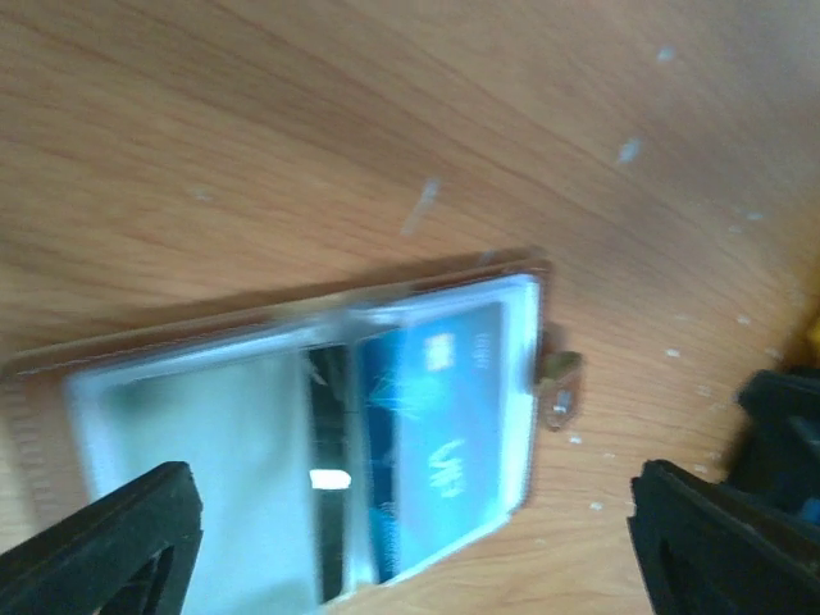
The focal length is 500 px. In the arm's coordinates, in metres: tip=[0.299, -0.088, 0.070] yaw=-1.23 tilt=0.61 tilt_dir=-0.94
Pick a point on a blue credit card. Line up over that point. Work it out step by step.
Blue credit card: pixel (431, 374)
Spot straight below the gripper: (317, 403)
Offset right in the picture ≈ 0.035 m
Offset up in the picture ≈ 0.000 m
Picture right, in the arm's axes = (cos(yaw), sin(yaw)) = (cos(-1.23), sin(-1.23)) = (0.334, -0.942)
Picture up, in the arm's axes = (-sin(yaw), cos(yaw)) = (0.942, 0.334)
Move = offset right * picture right + offset up * picture up = 0.035 * (0.334, -0.942) + 0.000 * (0.942, 0.334) = (0.012, -0.033) m
Goal = tip + move = (0.299, -0.088) + (0.012, -0.033) = (0.311, -0.121) m
Distance to move = sqrt(0.012^2 + (-0.033)^2) = 0.035 m
Lined up already (within 0.02 m)? 0.035 >= 0.02, so no
